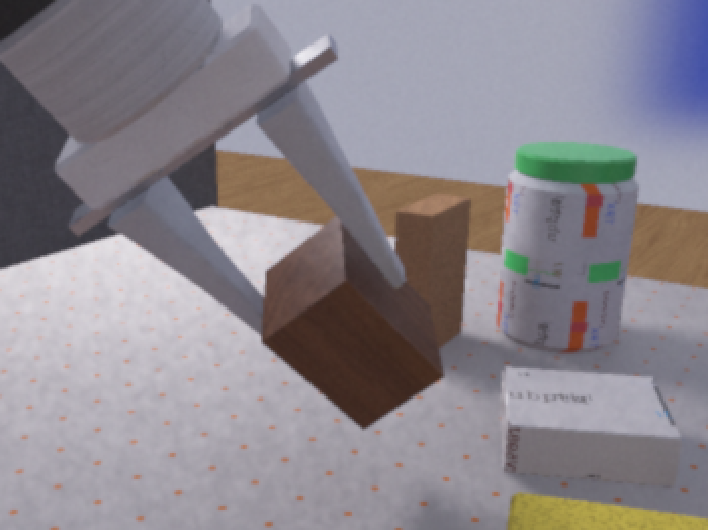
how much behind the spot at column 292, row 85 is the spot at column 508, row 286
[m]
0.251 metres.
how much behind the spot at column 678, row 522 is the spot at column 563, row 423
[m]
0.089 metres.
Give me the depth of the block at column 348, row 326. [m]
0.372 metres.
